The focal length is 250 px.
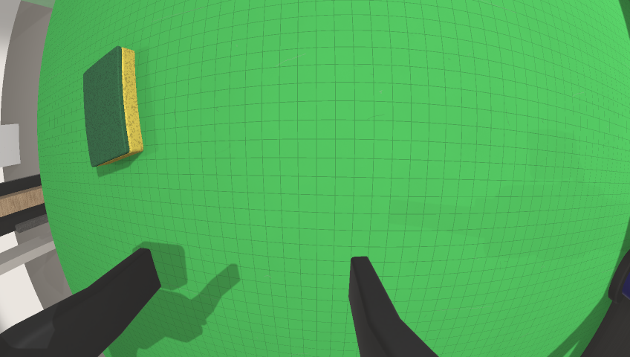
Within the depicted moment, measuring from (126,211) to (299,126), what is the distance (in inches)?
8.26

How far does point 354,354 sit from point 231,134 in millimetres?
238

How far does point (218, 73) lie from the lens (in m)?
0.18

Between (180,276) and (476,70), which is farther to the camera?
(180,276)

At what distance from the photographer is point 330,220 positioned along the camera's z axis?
0.18m

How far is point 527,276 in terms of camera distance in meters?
0.17

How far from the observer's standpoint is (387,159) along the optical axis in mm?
171

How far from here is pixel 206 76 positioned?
17.7 cm

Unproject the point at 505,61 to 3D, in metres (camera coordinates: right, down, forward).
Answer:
(0.153, -0.094, 0.143)

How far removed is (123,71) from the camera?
0.550ft

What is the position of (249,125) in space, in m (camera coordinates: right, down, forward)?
(-0.049, -0.040, 0.180)

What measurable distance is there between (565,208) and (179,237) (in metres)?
0.38

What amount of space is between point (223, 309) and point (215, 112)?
0.619 ft

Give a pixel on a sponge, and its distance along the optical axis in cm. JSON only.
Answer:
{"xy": [111, 108], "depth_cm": 16.7}

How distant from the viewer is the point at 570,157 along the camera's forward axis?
144mm

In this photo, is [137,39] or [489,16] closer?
[489,16]

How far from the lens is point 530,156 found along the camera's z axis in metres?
0.15
